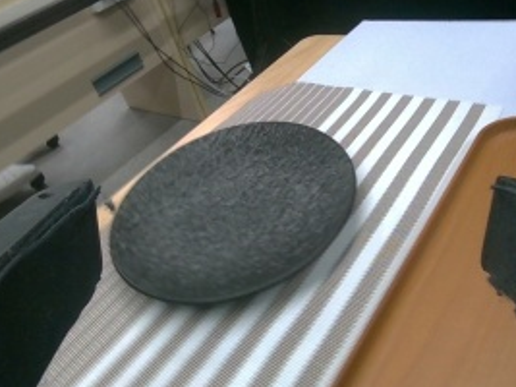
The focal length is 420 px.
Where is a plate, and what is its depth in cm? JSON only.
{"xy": [232, 208], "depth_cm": 35.3}
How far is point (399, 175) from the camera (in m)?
0.342
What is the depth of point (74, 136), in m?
2.053
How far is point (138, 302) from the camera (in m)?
0.315
